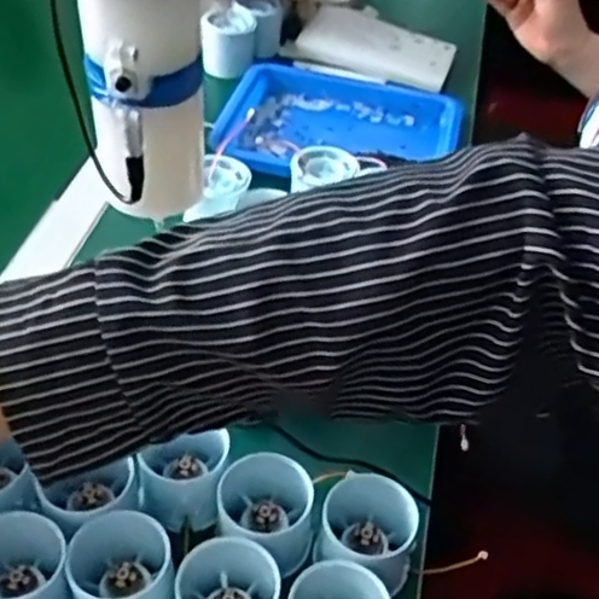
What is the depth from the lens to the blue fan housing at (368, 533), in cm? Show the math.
Opposite edges: (350, 471), (395, 595)
Actual size across the line of sight ≈ 7.2 cm
Size in the image = √((395 − 350)² + (595 − 471)²) = 132 px
Focal length ≈ 800 px
Depth = focal length × actual size / size in the image = 800 × 7.2 / 132 = 43.6 cm
